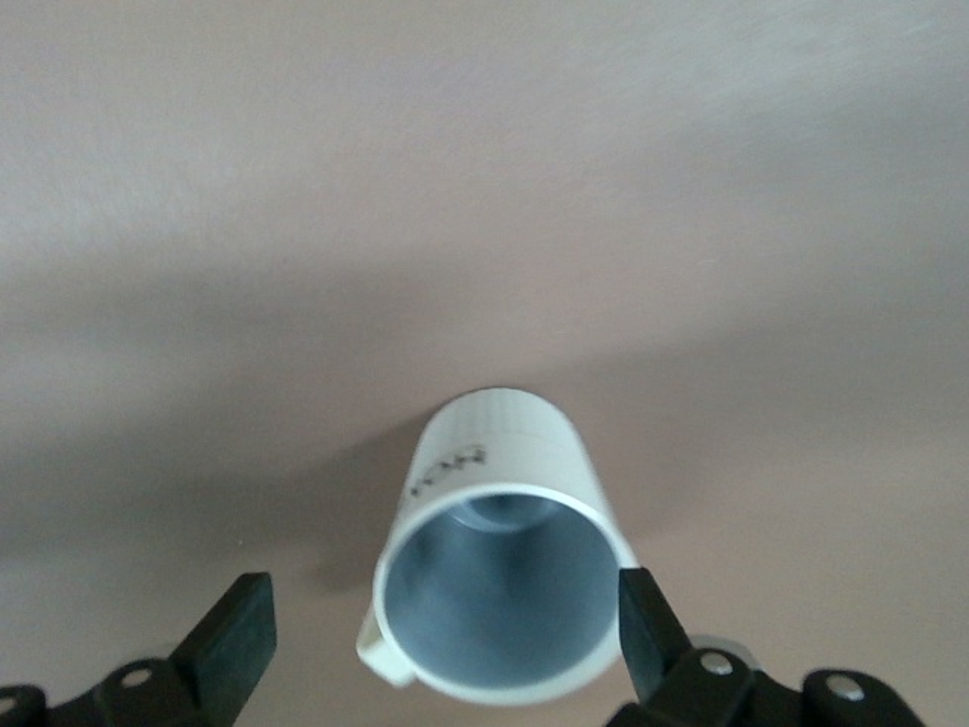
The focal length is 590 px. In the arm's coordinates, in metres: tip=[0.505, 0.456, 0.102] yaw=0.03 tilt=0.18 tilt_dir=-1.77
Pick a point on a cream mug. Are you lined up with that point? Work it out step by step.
Cream mug: pixel (500, 583)
Spot straight below the gripper: (470, 436)
Error right in the image ~ 0.014 m
Error up in the image ~ -0.045 m
Image right, in the arm's axes = (cos(yaw), sin(yaw)) = (cos(0.03), sin(0.03)) = (1.000, 0.030)
Image up, in the arm's axes = (-sin(yaw), cos(yaw)) = (-0.030, 1.000)
Move = error right * image right + error up * image up = 0.014 * (1.000, 0.030) + (-0.045) * (-0.030, 1.000) = (0.015, -0.045) m
Goal = tip + move = (0.505, 0.456) + (0.015, -0.045) = (0.520, 0.411) m
Length of the move = sqrt(0.015**2 + (-0.045)**2) = 0.047 m
Lined up (within 0.02 m)? 0.047 >= 0.02, so no
